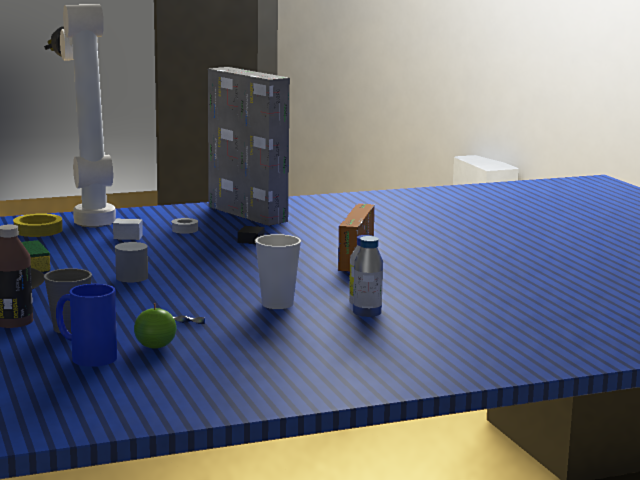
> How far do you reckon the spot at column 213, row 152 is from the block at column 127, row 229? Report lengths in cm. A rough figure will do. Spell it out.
thirty-three centimetres
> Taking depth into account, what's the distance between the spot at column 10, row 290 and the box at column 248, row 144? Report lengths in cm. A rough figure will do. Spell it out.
eighty centimetres
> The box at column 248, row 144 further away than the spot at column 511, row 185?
no
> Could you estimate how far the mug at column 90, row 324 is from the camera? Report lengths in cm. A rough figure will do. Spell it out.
one hundred seventy-four centimetres
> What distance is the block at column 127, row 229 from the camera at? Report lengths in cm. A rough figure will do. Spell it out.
two hundred forty-two centimetres
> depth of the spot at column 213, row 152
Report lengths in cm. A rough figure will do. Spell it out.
two hundred sixty-five centimetres
